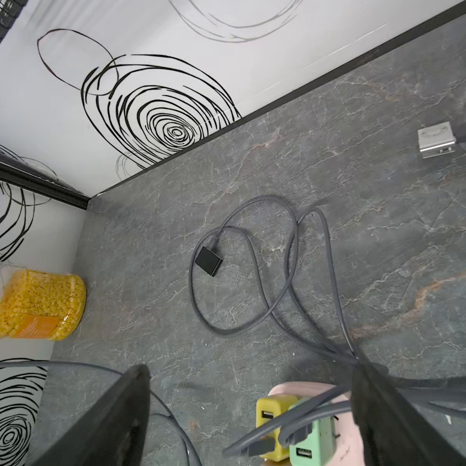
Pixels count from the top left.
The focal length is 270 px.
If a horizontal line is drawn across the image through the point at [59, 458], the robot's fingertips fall above it.
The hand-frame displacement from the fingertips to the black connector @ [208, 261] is 6.8 cm left, 14.8 cm down and 28.6 cm forward.
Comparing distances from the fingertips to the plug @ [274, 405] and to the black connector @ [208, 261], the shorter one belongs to the plug.
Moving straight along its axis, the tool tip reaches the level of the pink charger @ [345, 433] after 7.7 cm.
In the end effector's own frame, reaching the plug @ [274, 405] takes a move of 1.8 cm right, 14.6 cm down and 8.1 cm forward.
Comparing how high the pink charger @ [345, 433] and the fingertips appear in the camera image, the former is lower.
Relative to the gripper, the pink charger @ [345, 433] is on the right.
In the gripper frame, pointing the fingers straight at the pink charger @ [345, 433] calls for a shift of 8.2 cm right and 17.5 cm down.
